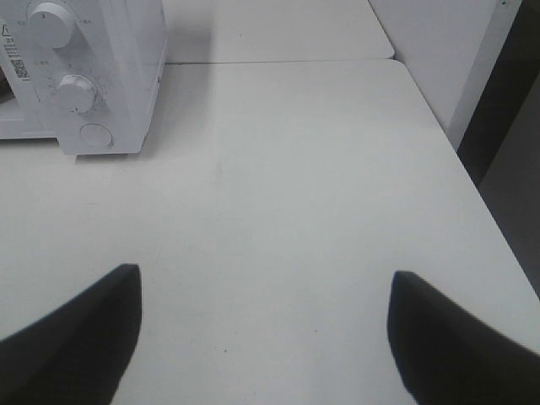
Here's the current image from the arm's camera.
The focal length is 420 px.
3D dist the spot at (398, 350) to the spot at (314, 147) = 0.449 m.
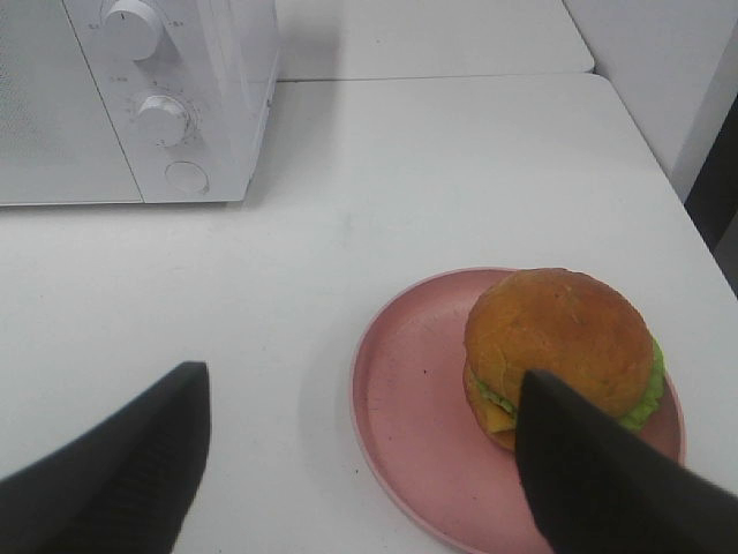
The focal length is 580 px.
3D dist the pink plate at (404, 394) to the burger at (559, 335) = 0.137 m.
